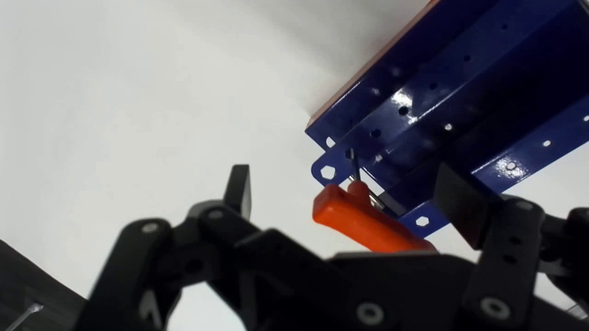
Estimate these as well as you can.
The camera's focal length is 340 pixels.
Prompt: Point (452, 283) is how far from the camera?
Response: about 7.4 cm

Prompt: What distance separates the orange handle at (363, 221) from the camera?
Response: about 20.2 cm

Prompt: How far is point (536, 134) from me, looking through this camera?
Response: about 19.9 cm

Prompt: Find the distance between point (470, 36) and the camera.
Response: about 19.4 cm

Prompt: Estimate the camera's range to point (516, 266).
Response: about 8.2 cm

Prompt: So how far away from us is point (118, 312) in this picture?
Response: about 7.3 cm

